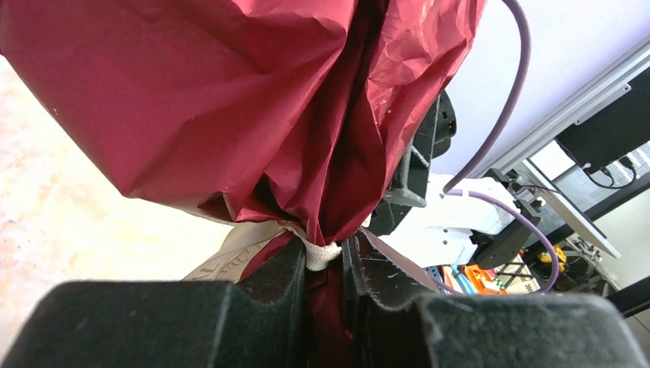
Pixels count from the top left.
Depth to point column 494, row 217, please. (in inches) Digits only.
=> 16.5
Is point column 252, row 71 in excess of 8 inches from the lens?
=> No.
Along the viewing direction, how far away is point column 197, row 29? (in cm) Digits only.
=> 9.5
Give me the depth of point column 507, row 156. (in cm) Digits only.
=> 81.0
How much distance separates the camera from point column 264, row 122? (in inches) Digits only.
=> 3.8
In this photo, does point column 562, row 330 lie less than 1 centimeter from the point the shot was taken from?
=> No.
